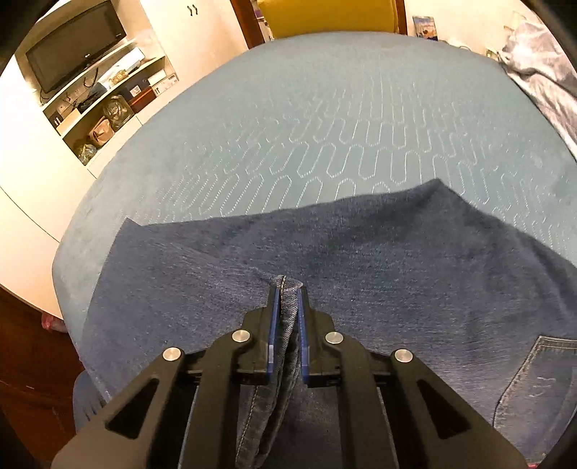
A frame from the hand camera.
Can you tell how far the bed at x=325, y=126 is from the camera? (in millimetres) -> 327 millimetres
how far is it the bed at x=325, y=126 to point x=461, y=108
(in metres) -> 0.318 metres
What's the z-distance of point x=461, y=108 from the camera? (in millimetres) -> 305 millimetres
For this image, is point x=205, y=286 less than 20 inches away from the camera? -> yep
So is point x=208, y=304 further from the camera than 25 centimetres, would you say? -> nope
